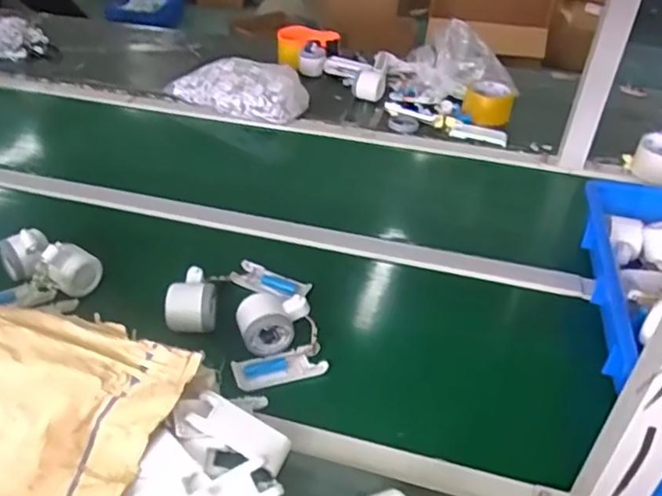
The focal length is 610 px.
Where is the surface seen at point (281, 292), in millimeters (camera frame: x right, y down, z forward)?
(-67, 59, 826)

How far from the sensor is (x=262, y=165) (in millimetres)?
1346

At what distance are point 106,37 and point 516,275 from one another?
1416 millimetres

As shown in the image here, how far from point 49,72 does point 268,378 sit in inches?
47.25

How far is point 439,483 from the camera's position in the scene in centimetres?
60.0

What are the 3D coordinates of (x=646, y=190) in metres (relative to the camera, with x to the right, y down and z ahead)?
(0.518, -0.094, 1.046)

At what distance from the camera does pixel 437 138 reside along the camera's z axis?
1232 millimetres

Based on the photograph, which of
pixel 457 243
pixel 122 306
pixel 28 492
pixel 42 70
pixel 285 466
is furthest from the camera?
pixel 42 70

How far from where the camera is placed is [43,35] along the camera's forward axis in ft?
5.352

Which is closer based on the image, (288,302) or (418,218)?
(288,302)

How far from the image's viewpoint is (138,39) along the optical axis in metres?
1.814

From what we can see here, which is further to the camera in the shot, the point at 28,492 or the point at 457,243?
the point at 457,243

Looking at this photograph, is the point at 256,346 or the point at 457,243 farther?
the point at 457,243

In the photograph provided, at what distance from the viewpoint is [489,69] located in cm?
139.3

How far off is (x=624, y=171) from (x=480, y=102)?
0.317 m

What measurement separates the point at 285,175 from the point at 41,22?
936 mm

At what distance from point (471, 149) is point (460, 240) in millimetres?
198

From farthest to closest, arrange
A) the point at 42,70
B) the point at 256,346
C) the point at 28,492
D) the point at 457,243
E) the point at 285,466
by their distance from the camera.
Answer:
the point at 42,70
the point at 457,243
the point at 256,346
the point at 285,466
the point at 28,492

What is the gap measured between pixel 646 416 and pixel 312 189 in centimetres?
97.6

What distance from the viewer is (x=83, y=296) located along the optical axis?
801mm

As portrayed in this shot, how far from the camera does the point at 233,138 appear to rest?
1352mm

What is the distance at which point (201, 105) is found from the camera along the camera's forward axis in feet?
4.280

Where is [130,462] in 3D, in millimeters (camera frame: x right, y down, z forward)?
(-186, 199, 561)
